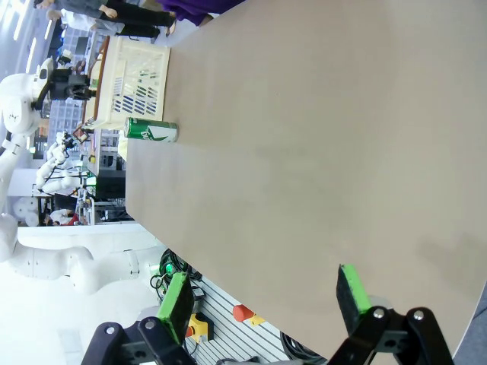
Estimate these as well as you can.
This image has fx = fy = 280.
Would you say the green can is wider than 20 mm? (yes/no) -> yes
